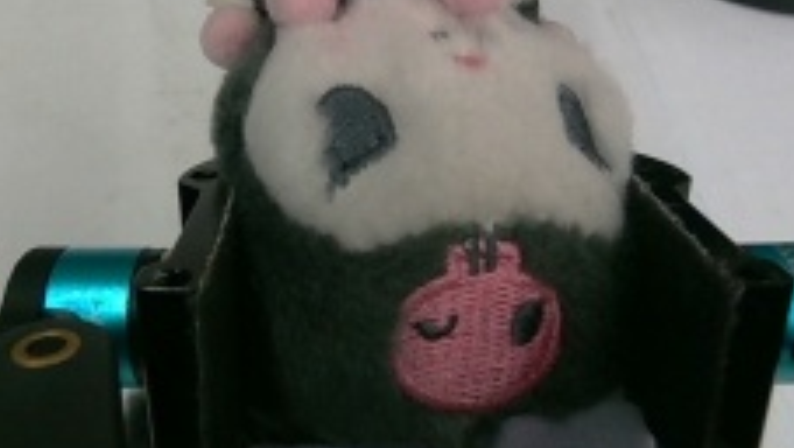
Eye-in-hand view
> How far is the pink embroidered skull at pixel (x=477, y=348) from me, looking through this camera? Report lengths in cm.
About 6.5 centimetres.
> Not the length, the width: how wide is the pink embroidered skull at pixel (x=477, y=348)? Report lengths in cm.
About 1.4 centimetres.
